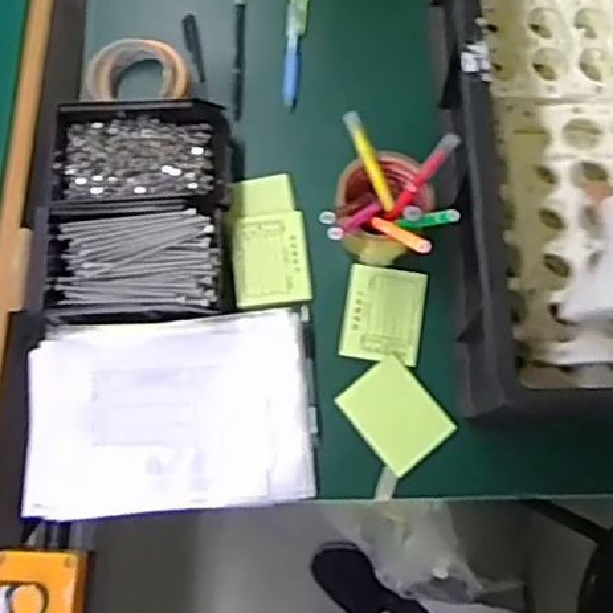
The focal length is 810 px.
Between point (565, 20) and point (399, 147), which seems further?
point (399, 147)

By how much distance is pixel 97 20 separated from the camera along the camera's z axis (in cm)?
87.1

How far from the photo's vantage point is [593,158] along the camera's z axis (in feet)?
2.25

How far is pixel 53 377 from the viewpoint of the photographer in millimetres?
774

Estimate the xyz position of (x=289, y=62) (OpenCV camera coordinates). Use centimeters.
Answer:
(-1.9, -26.5, 85.2)

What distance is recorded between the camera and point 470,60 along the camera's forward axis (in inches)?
23.16

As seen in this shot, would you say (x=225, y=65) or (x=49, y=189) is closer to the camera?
(x=49, y=189)

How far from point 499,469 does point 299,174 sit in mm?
351

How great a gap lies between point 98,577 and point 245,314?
2.245 ft

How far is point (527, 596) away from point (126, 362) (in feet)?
2.92

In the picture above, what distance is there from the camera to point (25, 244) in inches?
30.53

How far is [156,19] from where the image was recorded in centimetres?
87.0

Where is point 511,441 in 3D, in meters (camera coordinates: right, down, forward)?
(0.193, 0.125, 0.778)

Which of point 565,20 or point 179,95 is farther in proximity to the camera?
point 179,95

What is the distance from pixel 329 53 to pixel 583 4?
10.38 inches

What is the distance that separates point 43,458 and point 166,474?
0.12 m

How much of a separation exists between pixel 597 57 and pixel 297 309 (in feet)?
1.23

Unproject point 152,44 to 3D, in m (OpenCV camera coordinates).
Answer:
(-0.164, -0.280, 0.838)

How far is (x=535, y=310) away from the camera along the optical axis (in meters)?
0.64

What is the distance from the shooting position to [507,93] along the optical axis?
70.8cm

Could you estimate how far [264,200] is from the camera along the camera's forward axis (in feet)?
2.71
